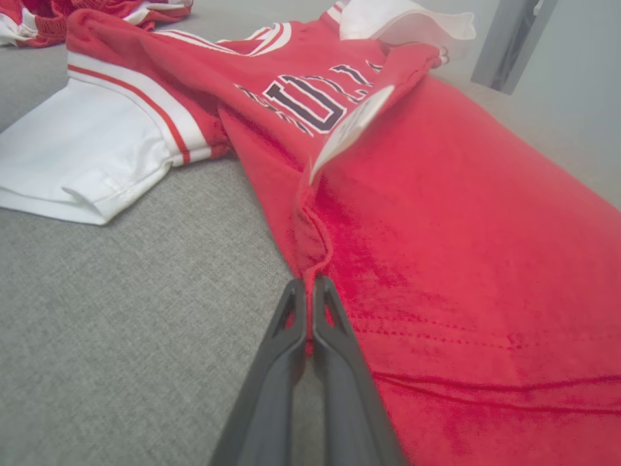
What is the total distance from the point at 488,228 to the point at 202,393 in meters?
0.122

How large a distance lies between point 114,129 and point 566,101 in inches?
23.78

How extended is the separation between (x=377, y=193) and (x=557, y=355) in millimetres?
84

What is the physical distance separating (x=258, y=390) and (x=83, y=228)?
0.122 m

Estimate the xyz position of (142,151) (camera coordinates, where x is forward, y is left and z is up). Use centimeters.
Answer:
(15.8, 8.3, 4.0)

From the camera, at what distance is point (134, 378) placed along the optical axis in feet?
0.315

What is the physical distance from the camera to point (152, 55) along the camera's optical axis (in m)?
0.187

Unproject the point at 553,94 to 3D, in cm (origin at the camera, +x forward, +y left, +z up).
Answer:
(49.9, -37.2, 21.1)

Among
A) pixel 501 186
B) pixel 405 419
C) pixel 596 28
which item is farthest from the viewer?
pixel 596 28

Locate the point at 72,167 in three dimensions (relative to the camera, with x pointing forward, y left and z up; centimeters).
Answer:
(15.9, 12.1, 3.3)

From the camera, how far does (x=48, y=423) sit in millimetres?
88

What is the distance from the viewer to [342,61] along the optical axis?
241 mm

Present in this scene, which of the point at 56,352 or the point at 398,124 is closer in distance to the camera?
the point at 56,352

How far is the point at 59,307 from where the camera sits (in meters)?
0.112

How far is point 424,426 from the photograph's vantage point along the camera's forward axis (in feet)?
0.274

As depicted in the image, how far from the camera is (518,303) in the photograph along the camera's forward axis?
0.108m

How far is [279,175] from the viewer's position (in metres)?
0.138

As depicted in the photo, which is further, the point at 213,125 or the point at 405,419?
the point at 213,125

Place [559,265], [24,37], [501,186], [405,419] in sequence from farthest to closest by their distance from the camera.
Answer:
1. [24,37]
2. [501,186]
3. [559,265]
4. [405,419]

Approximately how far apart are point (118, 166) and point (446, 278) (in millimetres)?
153

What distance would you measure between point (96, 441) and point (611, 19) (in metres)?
0.655

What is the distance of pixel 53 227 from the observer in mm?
138

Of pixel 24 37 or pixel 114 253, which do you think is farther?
pixel 24 37
